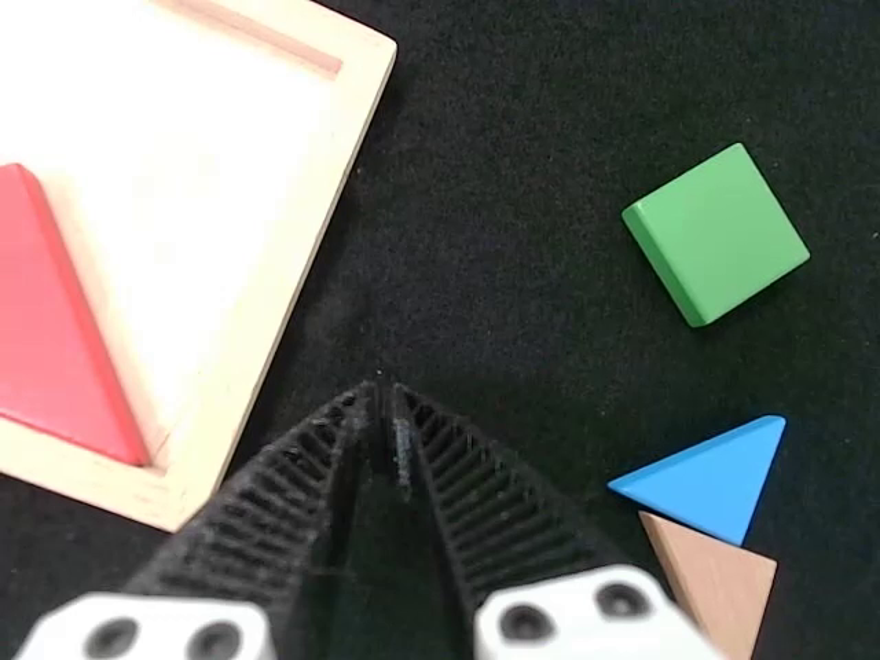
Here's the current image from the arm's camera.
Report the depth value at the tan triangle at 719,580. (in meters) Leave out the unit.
0.149

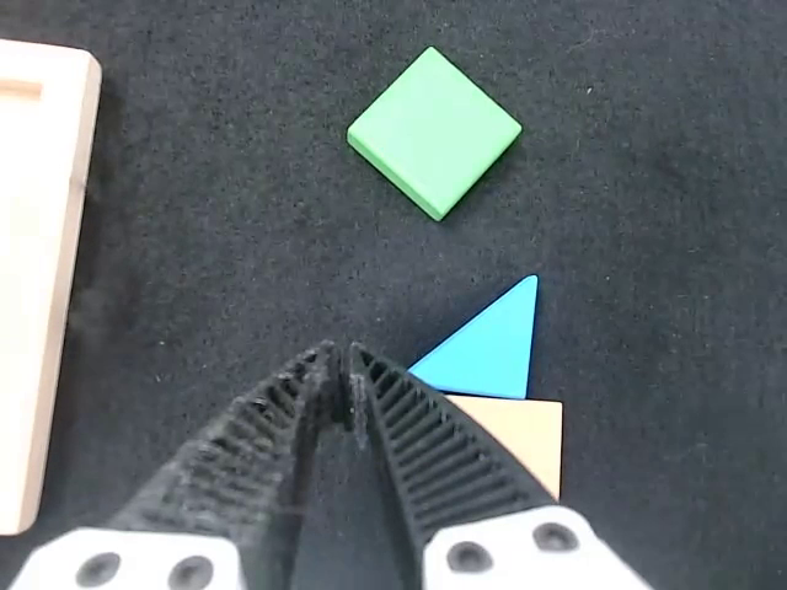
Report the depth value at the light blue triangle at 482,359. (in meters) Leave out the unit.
0.149

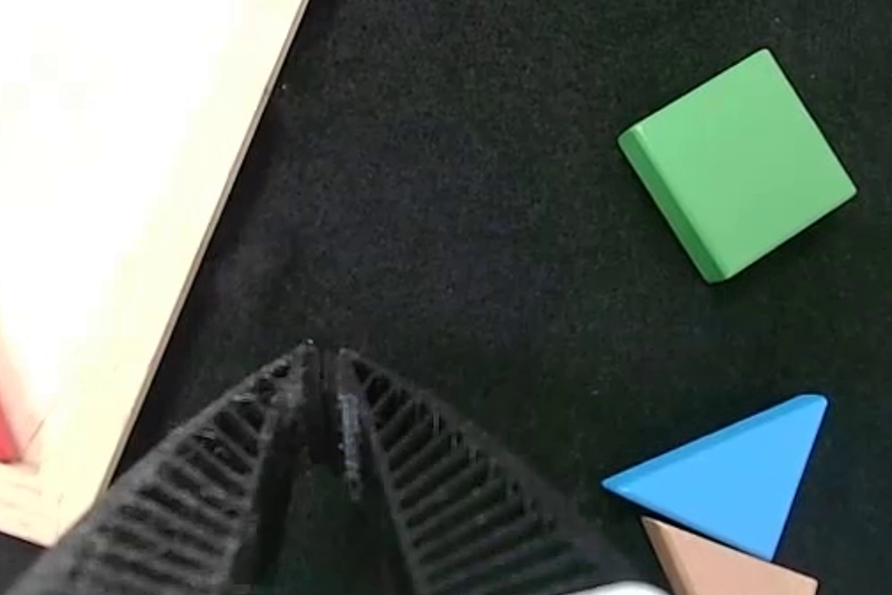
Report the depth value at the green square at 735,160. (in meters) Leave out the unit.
0.162

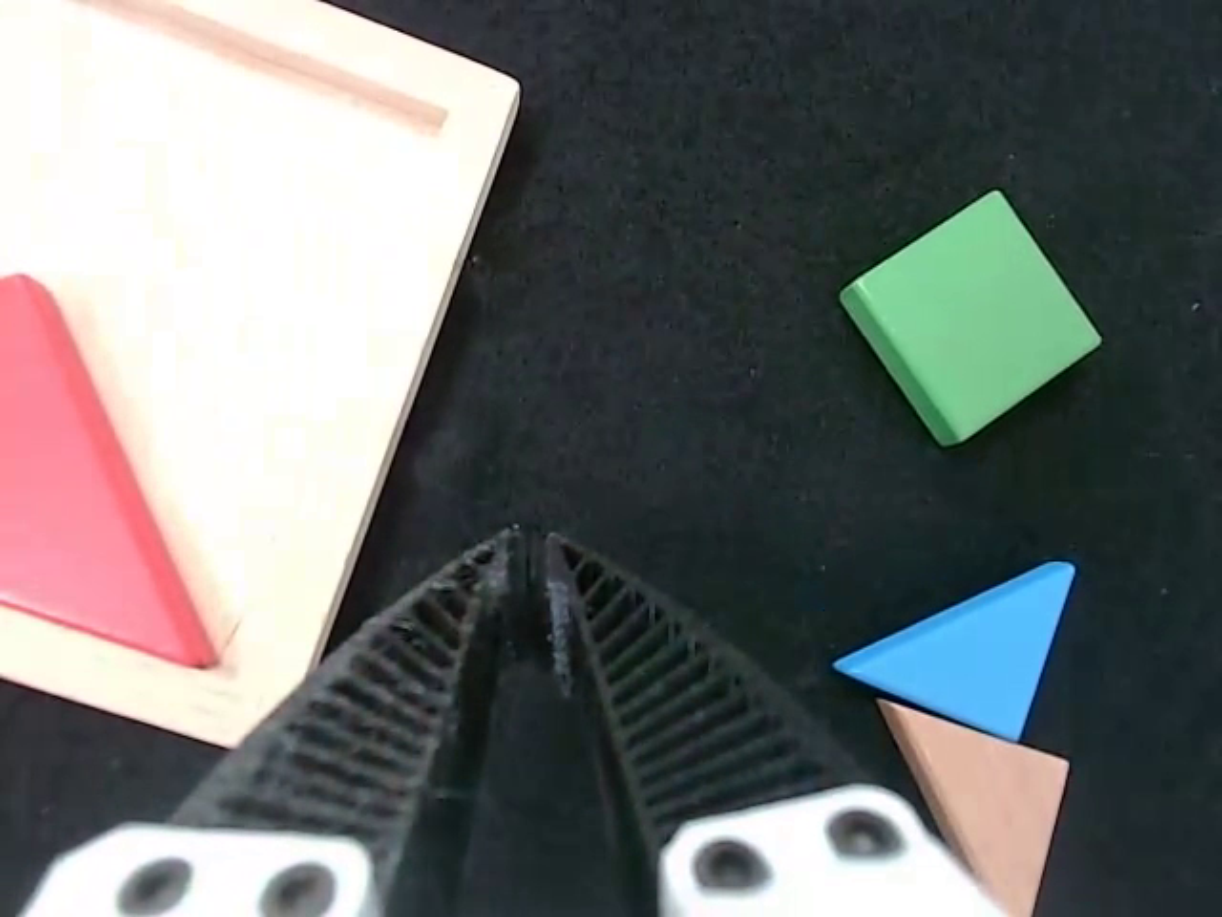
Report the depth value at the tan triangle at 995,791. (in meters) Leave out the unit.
0.153

